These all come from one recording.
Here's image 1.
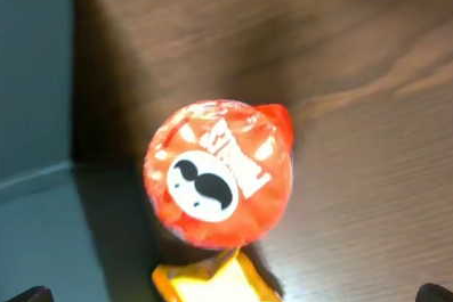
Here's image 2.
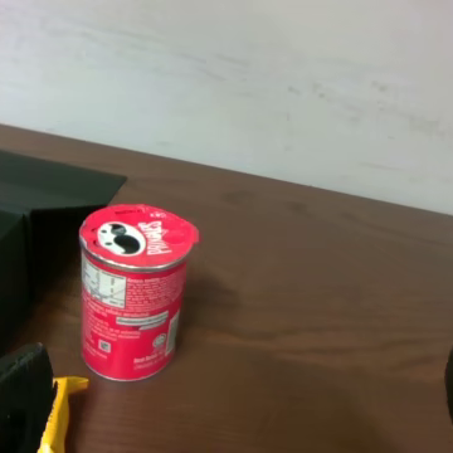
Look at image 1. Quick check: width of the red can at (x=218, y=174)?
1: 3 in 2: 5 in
1: 3 in
